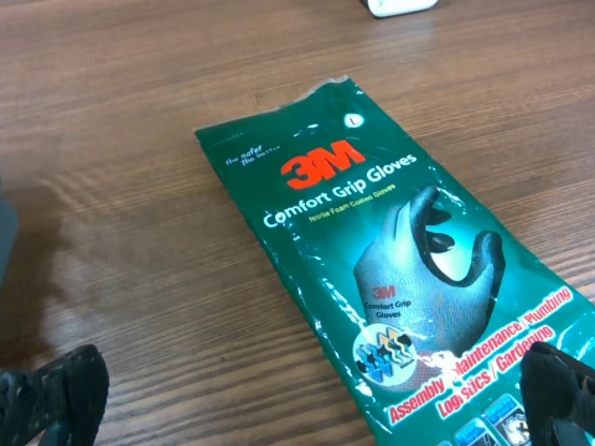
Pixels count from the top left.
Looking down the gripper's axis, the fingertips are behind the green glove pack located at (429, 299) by 10.5 centimeters.
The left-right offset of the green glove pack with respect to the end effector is 6.1 centimeters right.
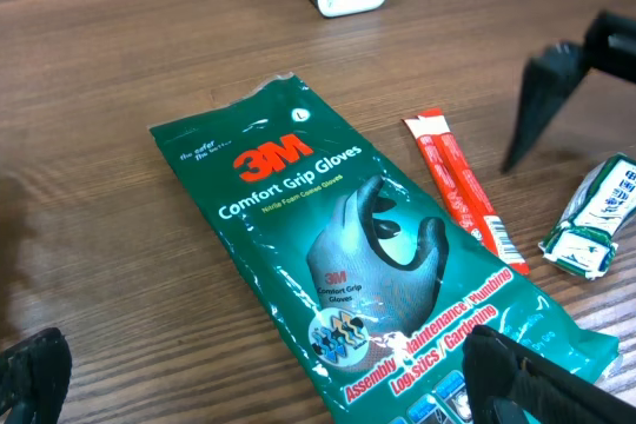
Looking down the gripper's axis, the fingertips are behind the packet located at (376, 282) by 10.7 centimeters.
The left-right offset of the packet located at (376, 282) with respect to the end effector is 6.1 centimeters right.
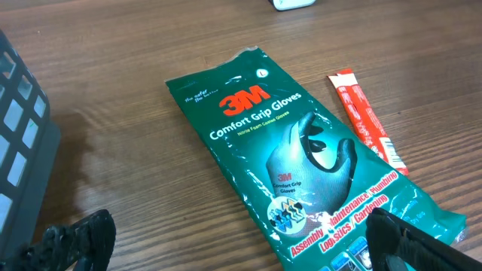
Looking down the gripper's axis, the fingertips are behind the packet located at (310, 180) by 10.7 centimeters.
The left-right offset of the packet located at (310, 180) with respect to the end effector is 6.1 centimeters right.
